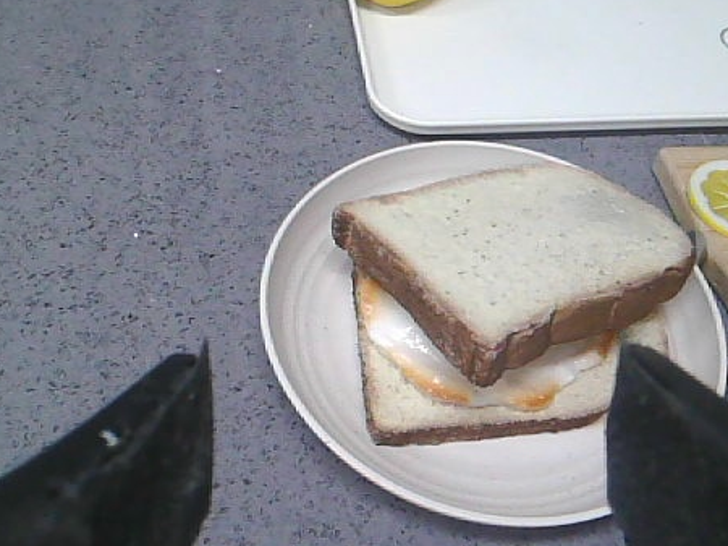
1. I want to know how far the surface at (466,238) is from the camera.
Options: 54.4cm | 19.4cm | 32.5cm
32.5cm
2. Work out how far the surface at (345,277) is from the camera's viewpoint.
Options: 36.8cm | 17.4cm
36.8cm
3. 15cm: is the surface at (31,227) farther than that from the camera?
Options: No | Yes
Yes
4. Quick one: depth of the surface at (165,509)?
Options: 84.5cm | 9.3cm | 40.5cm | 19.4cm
9.3cm
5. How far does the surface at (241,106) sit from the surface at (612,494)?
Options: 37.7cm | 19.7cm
37.7cm
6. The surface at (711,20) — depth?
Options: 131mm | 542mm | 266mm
542mm
